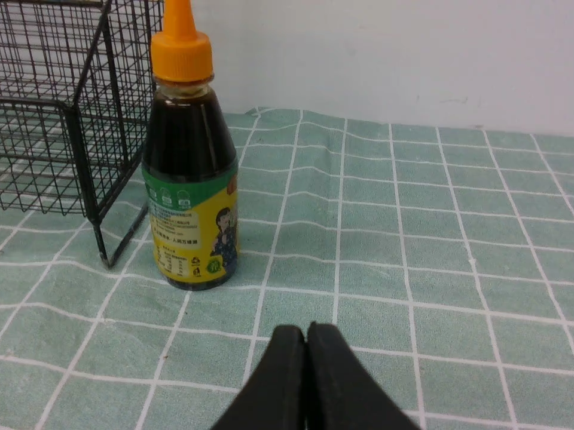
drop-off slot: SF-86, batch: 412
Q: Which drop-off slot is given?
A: The drop-off slot is SF-86.
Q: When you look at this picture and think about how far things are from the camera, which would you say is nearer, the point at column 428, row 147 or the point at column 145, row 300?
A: point at column 145, row 300
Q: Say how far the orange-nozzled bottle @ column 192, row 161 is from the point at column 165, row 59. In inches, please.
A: 2.2
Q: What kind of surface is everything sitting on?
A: It's a pale grey-green surface with a grid of white lines.
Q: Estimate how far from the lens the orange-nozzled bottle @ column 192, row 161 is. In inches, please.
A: 12.0
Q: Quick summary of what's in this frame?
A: A dark bottle with an orange nozzle cap and a yellow-green label stands next to a black wire mesh rack on a pale gridded surface, with dark gripper tips at the bottom edge.
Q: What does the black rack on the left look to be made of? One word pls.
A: Metal
